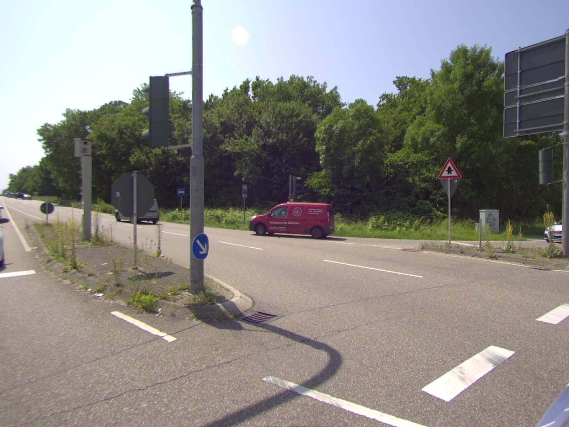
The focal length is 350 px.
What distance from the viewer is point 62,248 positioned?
1015 centimetres

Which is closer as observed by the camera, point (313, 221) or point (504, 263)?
point (504, 263)

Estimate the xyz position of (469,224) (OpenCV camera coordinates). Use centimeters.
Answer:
(1210, 69, 2270)

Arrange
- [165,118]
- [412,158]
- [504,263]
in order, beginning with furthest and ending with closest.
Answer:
[412,158], [504,263], [165,118]

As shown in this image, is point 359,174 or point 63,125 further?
point 63,125

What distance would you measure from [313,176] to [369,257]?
18037mm

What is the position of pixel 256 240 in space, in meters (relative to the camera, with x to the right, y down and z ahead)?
(-1.16, 1.11, 15.18)

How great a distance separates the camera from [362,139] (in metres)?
25.1

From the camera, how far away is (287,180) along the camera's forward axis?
1234 inches

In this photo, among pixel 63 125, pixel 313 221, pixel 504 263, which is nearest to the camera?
pixel 504 263

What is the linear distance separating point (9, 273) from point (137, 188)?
3.19 m

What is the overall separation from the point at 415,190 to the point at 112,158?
34.0 m

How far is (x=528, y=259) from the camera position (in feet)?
33.3

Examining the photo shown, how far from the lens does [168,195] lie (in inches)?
1523

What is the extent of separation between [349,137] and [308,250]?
49.4ft

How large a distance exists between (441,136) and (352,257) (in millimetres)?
21256

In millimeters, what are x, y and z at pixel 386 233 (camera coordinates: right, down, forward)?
(5766, 1084, 19835)

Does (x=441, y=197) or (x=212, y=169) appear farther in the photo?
(x=212, y=169)

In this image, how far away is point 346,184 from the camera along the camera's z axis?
2601 cm

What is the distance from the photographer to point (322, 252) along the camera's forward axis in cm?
1158

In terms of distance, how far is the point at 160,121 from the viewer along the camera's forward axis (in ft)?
19.2

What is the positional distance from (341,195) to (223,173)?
42.2ft

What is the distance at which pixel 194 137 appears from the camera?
1260 inches
